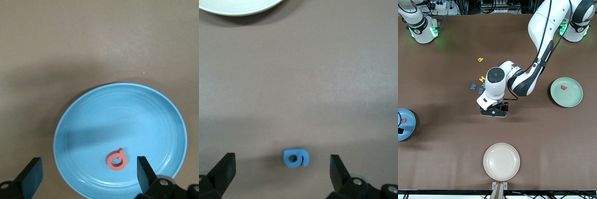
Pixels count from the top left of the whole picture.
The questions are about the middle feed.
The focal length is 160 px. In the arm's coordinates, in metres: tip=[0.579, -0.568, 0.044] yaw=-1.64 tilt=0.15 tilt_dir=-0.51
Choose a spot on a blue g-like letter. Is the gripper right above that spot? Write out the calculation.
Blue g-like letter: pixel (296, 158)
Going straight down, the gripper lands at: (283, 150)
Error right in the image ≈ 0.018 m
Error up in the image ≈ -0.011 m
Image right, in the arm's axes = (cos(yaw), sin(yaw)) = (cos(-1.64), sin(-1.64)) = (-0.069, -0.998)
Image up, in the arm's axes = (-sin(yaw), cos(yaw)) = (0.998, -0.069)
Move = error right × image right + error up × image up = 0.018 × (-0.069, -0.998) + (-0.011) × (0.998, -0.069) = (-0.012, -0.017) m
Target = tip + move = (0.579, -0.568) + (-0.012, -0.017) = (0.567, -0.585) m
Distance to move = √((-0.012)² + (-0.017)²) = 0.021 m
Lined up (within 0.02 m)? 0.021 ≥ 0.02, so no
